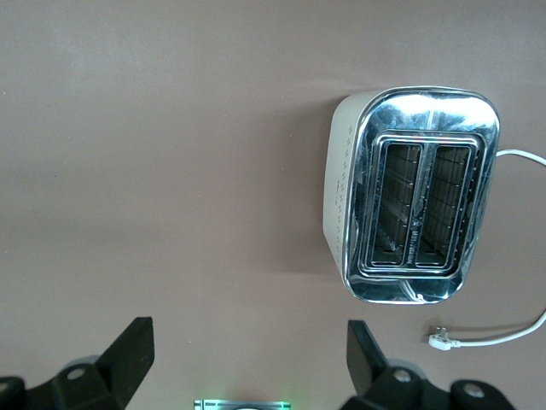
estimated 3D distance, point [386, 389] to point [198, 256] (centimeters) = 50
range to point [386, 389] (centimeters) = 10
direct distance point [363, 128]–point [238, 321] (centimeters) = 43
point [240, 384] camera distance (centimeters) = 65
sensor-to-point [363, 128] distance (centimeters) = 34
Euclidean distance point [240, 384] to point [188, 81] (centimeters) = 57
